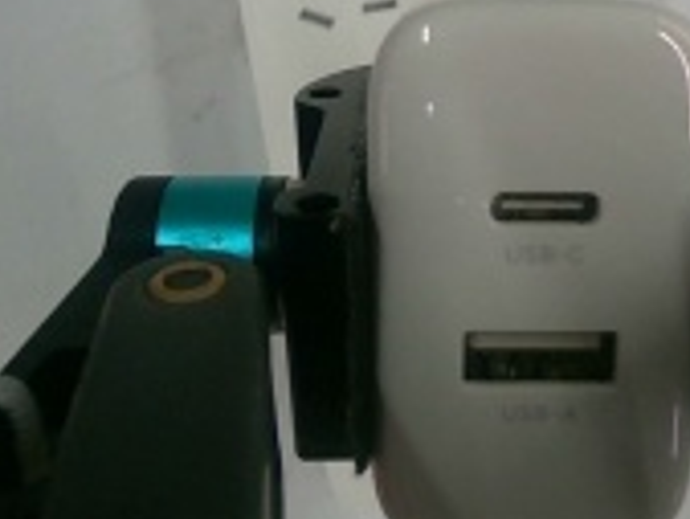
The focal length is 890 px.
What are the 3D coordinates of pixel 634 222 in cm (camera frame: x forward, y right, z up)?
(8.8, 3.0, 0.4)

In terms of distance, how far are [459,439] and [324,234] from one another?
0.028 m

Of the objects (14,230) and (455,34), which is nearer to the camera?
(455,34)

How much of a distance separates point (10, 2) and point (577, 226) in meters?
0.187

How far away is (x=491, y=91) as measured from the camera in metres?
0.088

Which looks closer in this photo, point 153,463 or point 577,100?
point 153,463

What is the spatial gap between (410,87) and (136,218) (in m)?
0.031

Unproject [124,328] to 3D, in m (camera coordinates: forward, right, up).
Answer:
(0.074, -0.017, -0.005)

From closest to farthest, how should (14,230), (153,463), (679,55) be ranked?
(153,463), (679,55), (14,230)

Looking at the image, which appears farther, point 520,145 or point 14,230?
point 14,230

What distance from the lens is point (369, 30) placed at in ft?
0.638

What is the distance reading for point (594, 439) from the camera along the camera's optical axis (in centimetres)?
9.5

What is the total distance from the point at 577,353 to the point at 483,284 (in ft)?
0.041

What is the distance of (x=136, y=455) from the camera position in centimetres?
6.1

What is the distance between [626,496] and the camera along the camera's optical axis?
0.315ft

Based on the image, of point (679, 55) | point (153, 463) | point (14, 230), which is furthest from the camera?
point (14, 230)

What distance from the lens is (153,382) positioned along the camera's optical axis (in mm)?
68

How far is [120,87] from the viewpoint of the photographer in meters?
0.225

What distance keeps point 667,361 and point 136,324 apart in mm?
54

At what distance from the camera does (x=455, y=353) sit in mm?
94

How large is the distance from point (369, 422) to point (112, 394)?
0.127 feet

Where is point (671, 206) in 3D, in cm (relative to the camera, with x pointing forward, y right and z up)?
(8.8, 3.3, 0.5)

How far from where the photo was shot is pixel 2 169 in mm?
224
